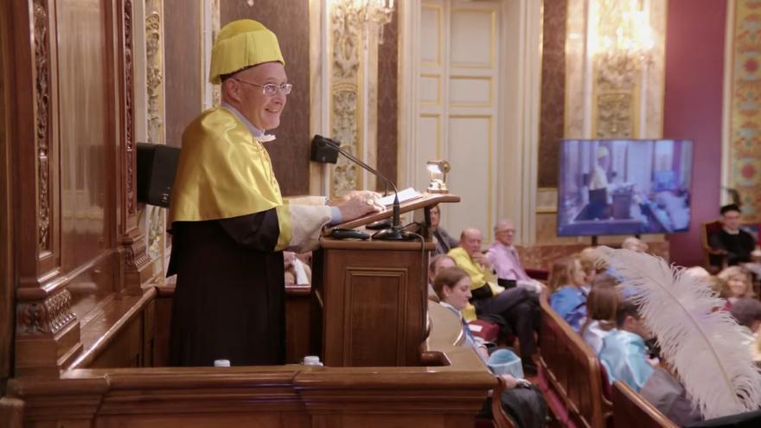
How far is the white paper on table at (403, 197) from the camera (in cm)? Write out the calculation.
Opposite edges: (380, 204), (418, 191)
Physical size ≈ 12.9 cm
Apparent size = √((418 - 380)² + (204 - 191)²) = 40 px
Focal length ≈ 870 px
Distance = focal length · physical size / apparent size = 870 · 12.9 / 40 = 280.6 cm
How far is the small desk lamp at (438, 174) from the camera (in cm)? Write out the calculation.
Opposite edges: (438, 160), (438, 192)
Physical size ≈ 12.1 cm
Apparent size = 192 - 160 = 32 px
Distance = focal length · physical size / apparent size = 870 · 12.1 / 32 = 329.0 cm
